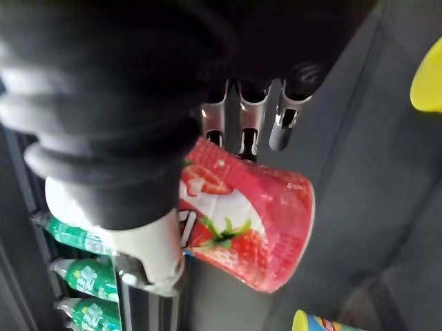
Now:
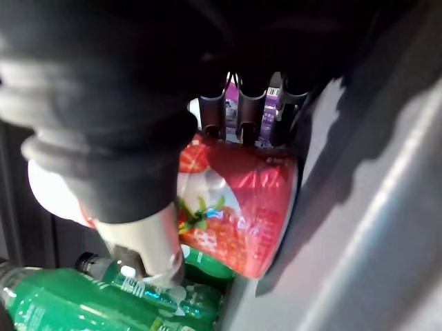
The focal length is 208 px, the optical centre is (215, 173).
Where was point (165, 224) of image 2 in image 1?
on the gripper
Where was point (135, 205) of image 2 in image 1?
on the gripper
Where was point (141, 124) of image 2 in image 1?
on the gripper
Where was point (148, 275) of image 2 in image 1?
on the gripper
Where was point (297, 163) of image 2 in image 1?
on the gripper
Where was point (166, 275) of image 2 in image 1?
on the gripper
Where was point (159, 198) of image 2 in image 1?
on the gripper
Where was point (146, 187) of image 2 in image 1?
on the gripper
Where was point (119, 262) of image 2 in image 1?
on the gripper
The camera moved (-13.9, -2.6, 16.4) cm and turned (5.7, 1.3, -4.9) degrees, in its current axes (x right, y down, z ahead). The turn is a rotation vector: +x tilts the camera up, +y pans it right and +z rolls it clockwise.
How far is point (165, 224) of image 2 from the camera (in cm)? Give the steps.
Match in image 1: it moves with the camera, so can't triangulate
Estimated depth ≈ 7.6 cm
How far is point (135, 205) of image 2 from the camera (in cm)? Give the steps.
Match in image 1: it moves with the camera, so can't triangulate
Estimated depth ≈ 6.6 cm
